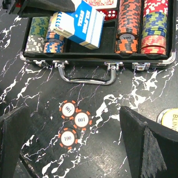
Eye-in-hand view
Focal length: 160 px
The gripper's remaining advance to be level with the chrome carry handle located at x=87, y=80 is 13.5 centimeters.
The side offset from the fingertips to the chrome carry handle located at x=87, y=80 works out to 2.1 centimeters right.
